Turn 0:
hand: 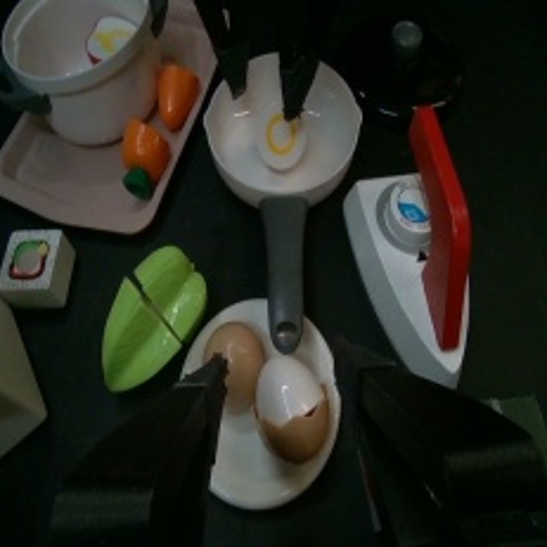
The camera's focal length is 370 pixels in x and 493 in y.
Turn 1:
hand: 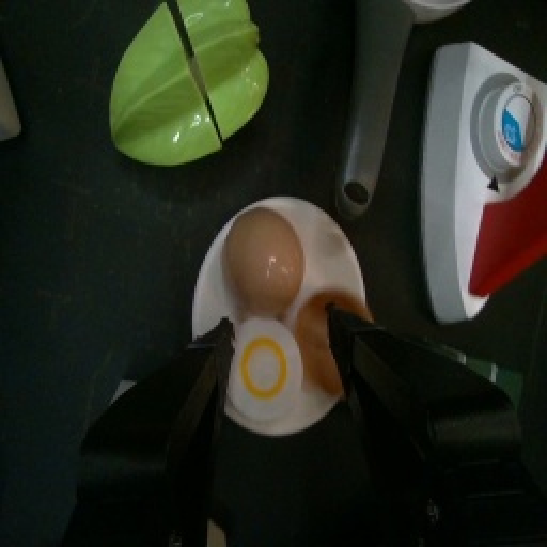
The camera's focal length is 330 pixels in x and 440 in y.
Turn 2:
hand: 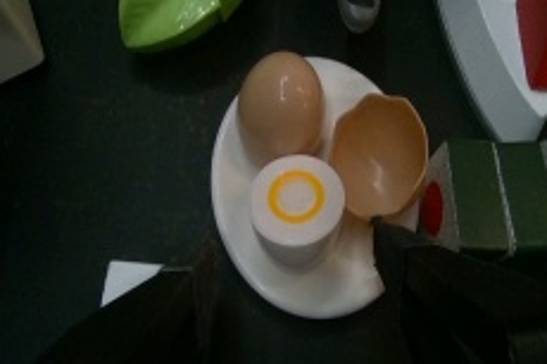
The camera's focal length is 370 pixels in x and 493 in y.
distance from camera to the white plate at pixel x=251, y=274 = 16.4 centimeters
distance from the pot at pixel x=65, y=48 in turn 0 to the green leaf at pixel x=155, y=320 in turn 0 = 24.6 centimeters
